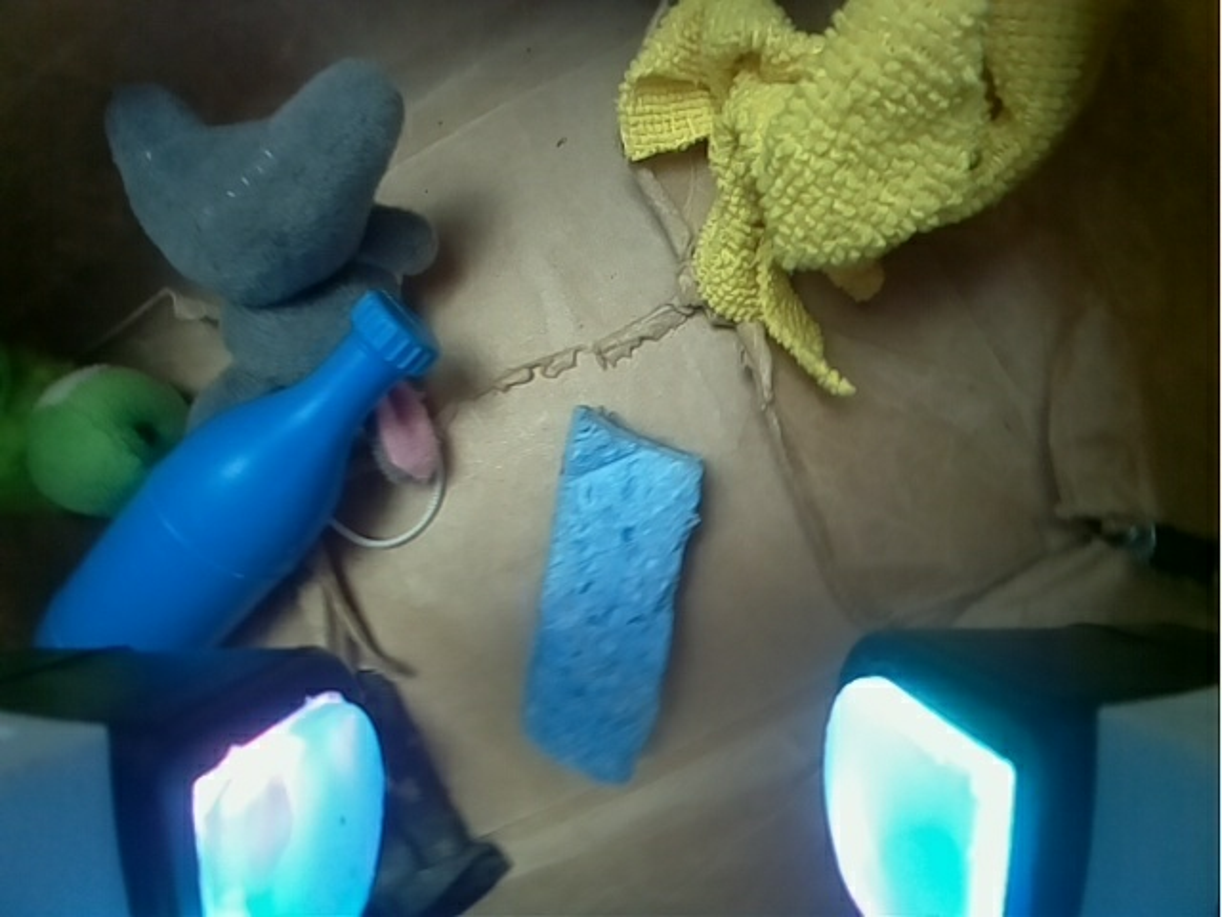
Query: Reading the scene left to right like a line of text, which comes first, the blue bottle at (x=231, y=511) or the blue sponge?
Result: the blue bottle
Query: Which way should the gripper drift, right or left, to bump into the yellow cloth at (x=863, y=134)?
Result: right
Query: If the box drawn around the blue bottle at (x=231, y=511) is expanded until it covers the blue sponge too, which vertical edge of the box stays where it was, the right or left one?
Result: left
